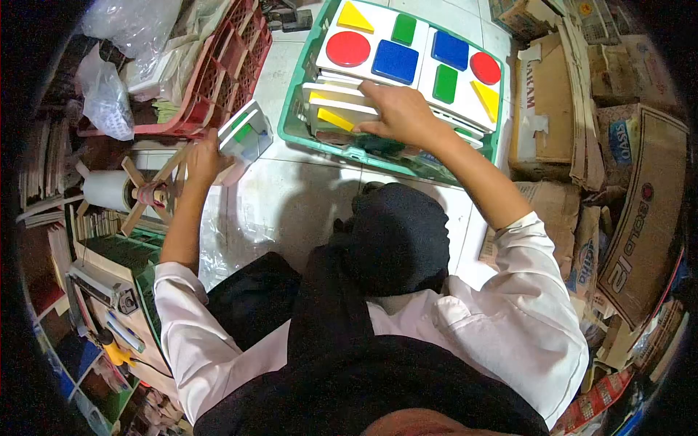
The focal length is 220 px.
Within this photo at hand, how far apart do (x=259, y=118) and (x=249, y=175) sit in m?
0.223

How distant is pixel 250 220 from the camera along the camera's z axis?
626 millimetres

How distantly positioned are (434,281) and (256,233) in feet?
1.800

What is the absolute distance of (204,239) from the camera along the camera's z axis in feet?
2.013

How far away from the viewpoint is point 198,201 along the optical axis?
312 millimetres

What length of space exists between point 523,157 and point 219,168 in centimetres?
88.3

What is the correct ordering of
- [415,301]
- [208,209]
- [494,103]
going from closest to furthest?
[415,301] → [494,103] → [208,209]

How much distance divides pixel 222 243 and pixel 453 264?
0.797m

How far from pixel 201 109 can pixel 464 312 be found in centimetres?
57.2

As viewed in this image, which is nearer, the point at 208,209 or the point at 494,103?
the point at 494,103

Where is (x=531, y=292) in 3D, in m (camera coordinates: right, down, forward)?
(0.169, 0.071, 0.162)

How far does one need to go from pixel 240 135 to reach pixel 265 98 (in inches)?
9.77

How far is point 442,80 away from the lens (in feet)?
1.190

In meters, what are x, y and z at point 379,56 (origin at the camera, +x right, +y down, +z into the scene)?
(0.040, -0.315, 0.342)

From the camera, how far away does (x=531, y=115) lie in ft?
1.731

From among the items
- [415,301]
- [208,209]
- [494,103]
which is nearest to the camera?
[415,301]

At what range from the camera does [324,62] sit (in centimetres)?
34.0

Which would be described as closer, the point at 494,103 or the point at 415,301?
the point at 415,301

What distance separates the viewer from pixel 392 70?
1.151 ft

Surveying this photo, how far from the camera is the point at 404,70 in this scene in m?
0.354

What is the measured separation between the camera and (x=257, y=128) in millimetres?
451

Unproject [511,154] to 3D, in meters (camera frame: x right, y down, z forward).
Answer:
(0.564, -0.245, 0.661)
